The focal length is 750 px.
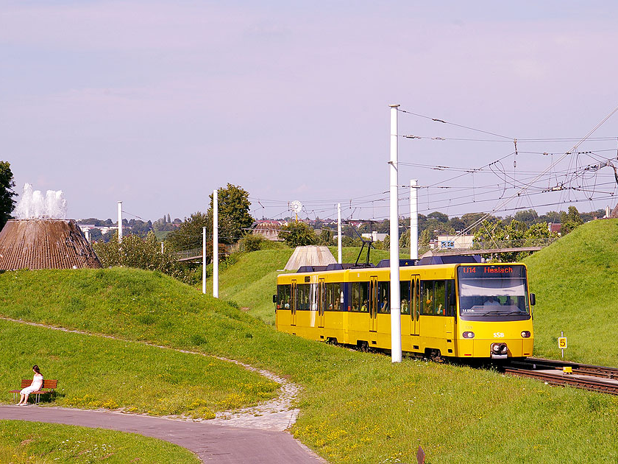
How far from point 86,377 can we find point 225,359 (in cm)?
686

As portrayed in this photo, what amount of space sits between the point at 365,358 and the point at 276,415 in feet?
31.7

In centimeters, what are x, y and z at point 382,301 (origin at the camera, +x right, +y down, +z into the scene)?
(288, 273, 2968)

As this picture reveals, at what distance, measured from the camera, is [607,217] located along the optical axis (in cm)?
6370

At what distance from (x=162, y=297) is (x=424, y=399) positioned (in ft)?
77.3

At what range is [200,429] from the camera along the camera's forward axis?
57.9ft

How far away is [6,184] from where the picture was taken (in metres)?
65.7

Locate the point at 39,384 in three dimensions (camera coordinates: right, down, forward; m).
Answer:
(-7.98, 4.52, 22.27)

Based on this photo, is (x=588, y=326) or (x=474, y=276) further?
(x=588, y=326)

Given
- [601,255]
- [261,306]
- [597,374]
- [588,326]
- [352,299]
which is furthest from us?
[261,306]

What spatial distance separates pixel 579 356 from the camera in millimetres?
31171

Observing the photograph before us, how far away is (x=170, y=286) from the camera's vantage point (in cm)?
4045

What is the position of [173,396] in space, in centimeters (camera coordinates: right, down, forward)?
(-395, 481, 2205)

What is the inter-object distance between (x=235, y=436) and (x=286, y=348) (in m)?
15.0

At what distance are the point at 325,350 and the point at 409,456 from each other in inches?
732

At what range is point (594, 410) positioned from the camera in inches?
492

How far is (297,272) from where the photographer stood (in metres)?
40.7

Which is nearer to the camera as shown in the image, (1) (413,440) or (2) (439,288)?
(1) (413,440)

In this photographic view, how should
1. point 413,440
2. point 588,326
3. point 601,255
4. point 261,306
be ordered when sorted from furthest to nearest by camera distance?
point 261,306, point 601,255, point 588,326, point 413,440

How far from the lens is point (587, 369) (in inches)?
971

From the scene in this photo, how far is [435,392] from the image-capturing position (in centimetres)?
1697

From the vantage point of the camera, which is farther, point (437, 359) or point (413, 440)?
point (437, 359)

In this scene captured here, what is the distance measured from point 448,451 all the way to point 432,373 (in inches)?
285
